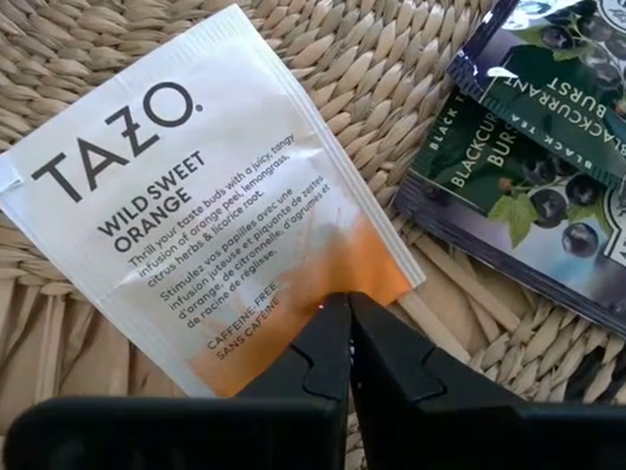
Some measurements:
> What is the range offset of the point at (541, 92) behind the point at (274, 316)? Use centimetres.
About 2.2 cm
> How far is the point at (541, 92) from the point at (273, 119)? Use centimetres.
About 7.7 cm
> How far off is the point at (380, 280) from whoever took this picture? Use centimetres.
About 10.7 cm
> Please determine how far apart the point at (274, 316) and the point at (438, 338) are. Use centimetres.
About 4.2 cm
